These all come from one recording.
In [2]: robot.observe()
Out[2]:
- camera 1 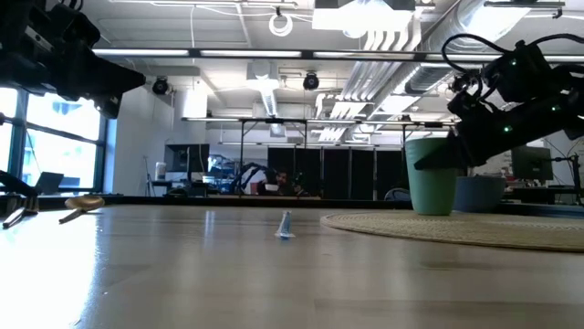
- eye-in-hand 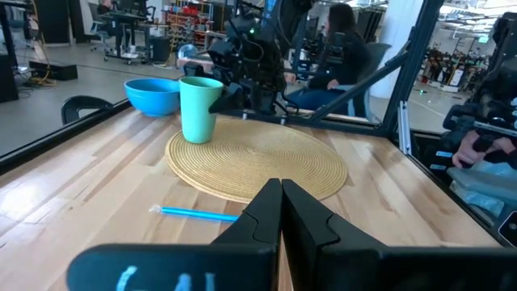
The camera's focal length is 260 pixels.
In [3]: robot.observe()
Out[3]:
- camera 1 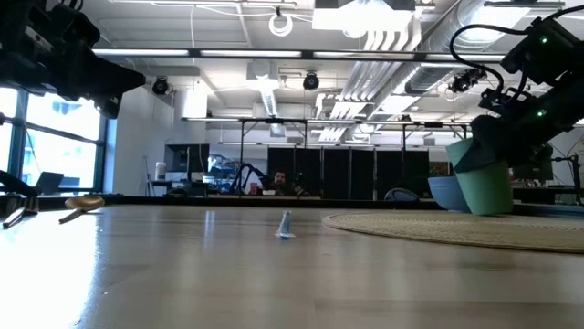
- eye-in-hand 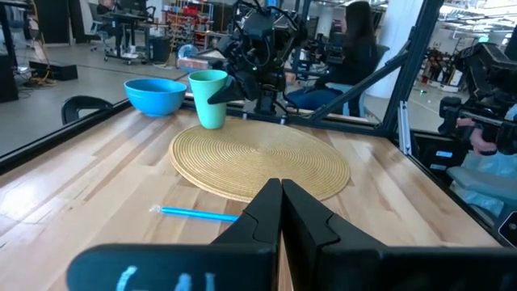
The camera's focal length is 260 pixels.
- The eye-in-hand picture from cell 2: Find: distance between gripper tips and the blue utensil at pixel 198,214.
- roughly 27.1 centimeters
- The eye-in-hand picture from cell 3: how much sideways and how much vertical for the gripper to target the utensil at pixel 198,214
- 9.5 centimeters left, 15.0 centimeters down
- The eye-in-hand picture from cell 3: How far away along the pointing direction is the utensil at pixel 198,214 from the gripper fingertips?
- roughly 20.5 centimeters
